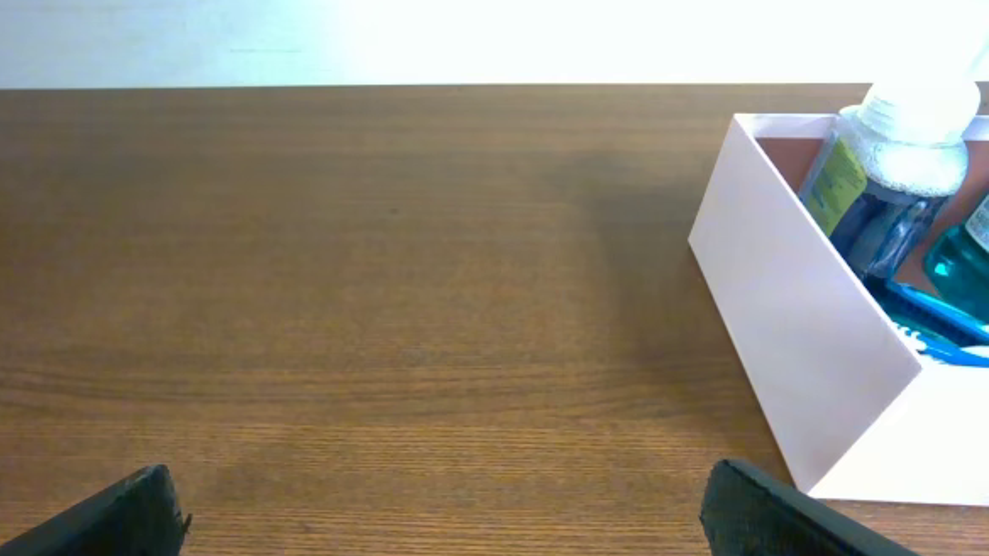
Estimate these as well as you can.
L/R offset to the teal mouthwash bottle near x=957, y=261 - right 30.9 centimeters
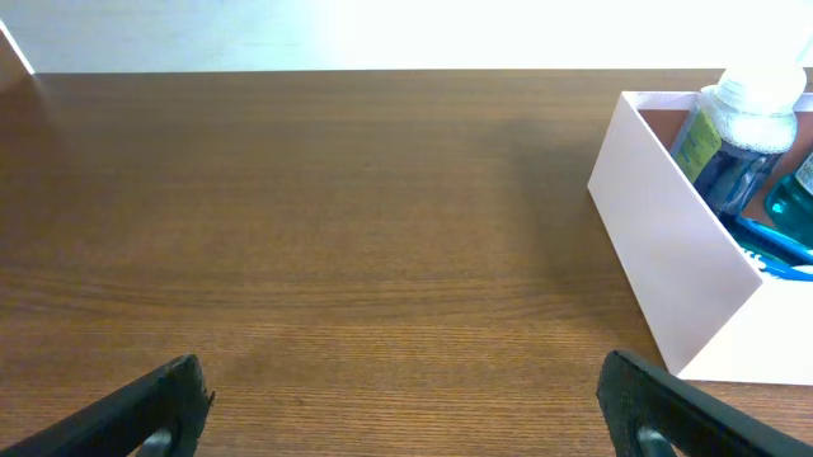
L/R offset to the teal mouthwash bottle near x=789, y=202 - right 30.8 centimeters
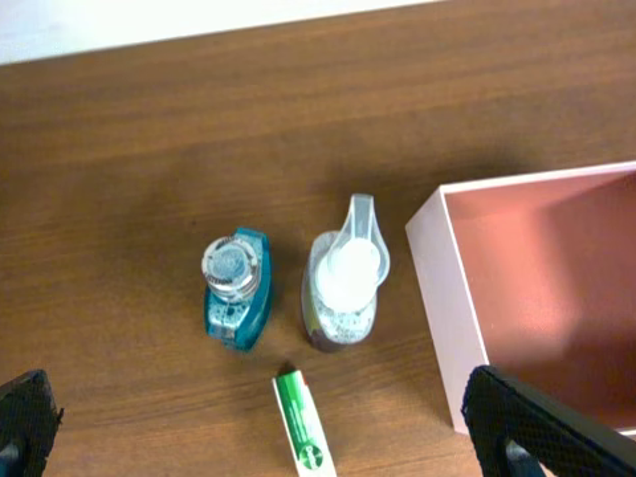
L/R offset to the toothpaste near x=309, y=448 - right 3.2 centimeters
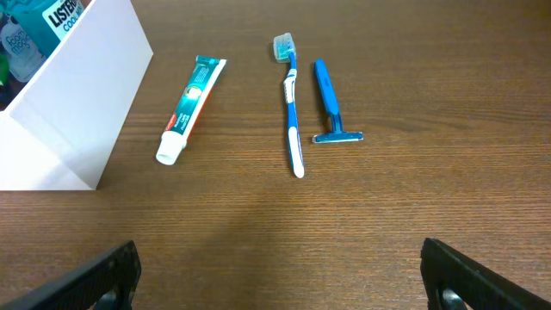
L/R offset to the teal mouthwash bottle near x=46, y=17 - left 17.6 centimeters
